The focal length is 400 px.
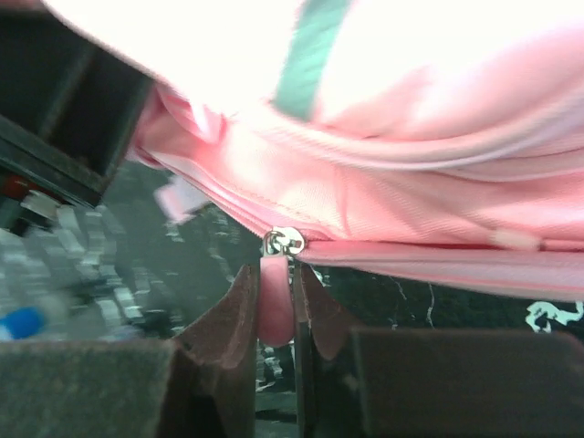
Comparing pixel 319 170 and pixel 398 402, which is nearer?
pixel 398 402

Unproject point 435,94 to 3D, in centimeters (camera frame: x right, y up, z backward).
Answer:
(3.7, 3.2, -10.2)

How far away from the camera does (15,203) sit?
127 mm

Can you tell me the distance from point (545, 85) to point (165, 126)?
0.433 feet

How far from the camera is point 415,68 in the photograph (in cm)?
10.2

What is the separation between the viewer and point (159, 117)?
16.3 cm

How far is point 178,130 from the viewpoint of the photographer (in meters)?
0.162

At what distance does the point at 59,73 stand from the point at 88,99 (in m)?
0.012

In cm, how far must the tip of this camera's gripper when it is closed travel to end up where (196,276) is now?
15.6

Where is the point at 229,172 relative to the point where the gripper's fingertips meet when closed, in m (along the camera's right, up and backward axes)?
(-0.020, 0.039, -0.005)

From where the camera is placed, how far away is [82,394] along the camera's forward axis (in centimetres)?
3.1

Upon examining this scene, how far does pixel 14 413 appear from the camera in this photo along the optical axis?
0.097ft

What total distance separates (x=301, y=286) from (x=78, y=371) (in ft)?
0.288

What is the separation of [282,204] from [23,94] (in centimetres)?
9.1

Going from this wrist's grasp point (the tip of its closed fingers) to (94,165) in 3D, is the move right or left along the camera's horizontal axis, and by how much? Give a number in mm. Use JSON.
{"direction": "left", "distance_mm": 64}

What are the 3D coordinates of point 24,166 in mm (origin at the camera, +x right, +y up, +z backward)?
(-80, 16, -115)

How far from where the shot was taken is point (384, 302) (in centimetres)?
21.5

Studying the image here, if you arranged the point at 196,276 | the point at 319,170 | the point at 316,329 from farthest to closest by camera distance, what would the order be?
the point at 196,276, the point at 319,170, the point at 316,329

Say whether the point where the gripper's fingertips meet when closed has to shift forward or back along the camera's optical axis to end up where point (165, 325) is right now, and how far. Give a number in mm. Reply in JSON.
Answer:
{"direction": "forward", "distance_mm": 179}

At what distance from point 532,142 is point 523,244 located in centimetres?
3.2

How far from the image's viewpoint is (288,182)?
5.61 inches

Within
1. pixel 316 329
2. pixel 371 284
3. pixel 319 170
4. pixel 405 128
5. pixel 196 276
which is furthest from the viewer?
pixel 196 276

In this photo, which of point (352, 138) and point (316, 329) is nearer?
point (316, 329)

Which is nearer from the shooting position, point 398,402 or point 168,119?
point 398,402

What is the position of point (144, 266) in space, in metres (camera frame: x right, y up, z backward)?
(-0.120, -0.039, -0.319)

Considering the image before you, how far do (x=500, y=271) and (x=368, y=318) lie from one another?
11.3cm

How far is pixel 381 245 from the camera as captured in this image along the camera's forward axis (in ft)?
0.433
